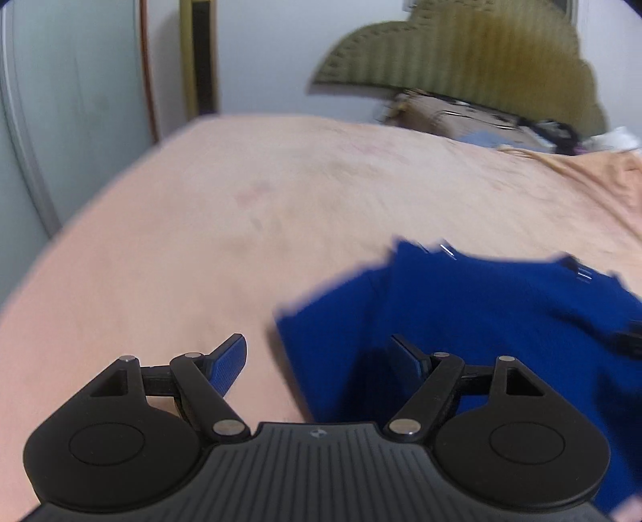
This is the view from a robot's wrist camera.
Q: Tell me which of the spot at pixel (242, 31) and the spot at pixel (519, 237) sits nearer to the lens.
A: The spot at pixel (519, 237).
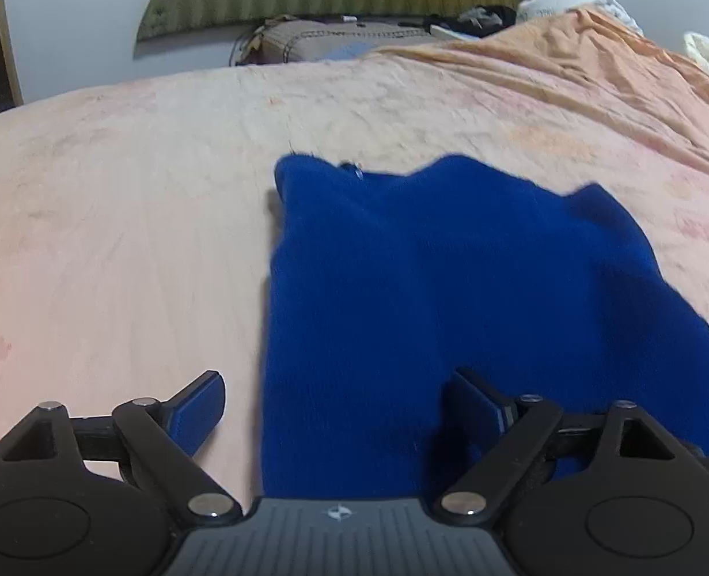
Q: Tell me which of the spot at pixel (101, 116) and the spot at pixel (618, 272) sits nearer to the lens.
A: The spot at pixel (618, 272).
